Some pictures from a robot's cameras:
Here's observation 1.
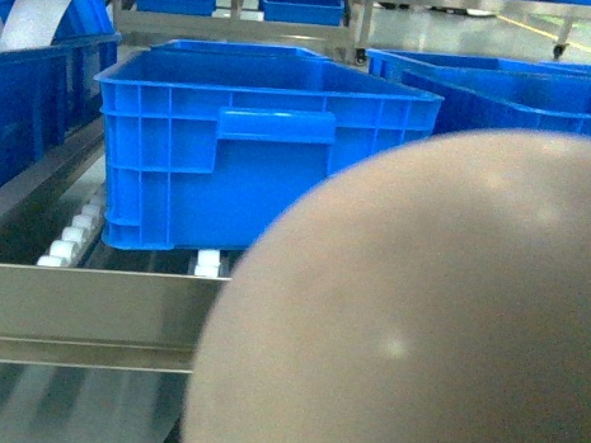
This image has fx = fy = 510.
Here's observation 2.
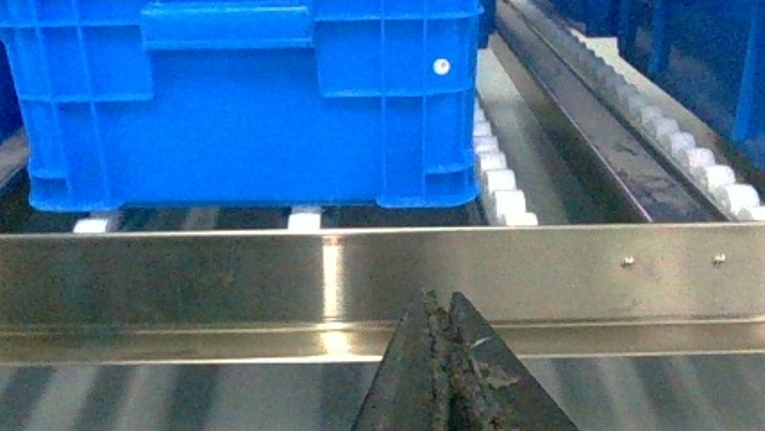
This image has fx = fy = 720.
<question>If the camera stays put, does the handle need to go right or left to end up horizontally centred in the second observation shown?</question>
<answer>right</answer>
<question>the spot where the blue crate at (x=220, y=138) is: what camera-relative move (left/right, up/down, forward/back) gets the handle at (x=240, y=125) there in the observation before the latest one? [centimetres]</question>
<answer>1.7 left; 1.3 down; 0.4 back</answer>
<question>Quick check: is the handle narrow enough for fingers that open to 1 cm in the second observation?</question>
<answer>No</answer>
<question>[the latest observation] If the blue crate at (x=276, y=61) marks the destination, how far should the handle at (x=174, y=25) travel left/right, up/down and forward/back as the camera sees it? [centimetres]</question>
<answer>5.8 right; 1.9 down; 2.0 forward</answer>
